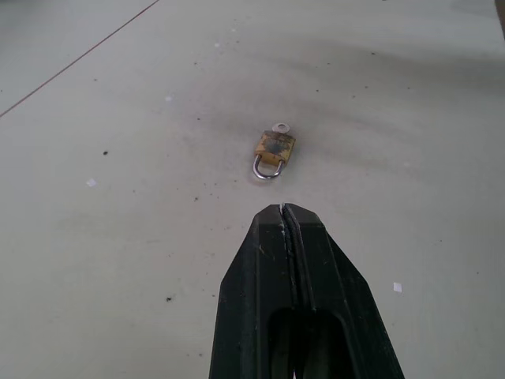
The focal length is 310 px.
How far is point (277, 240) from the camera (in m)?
0.074
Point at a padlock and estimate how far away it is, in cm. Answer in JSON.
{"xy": [276, 145], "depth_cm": 21.7}
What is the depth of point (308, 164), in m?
0.219
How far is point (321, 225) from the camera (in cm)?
7.7
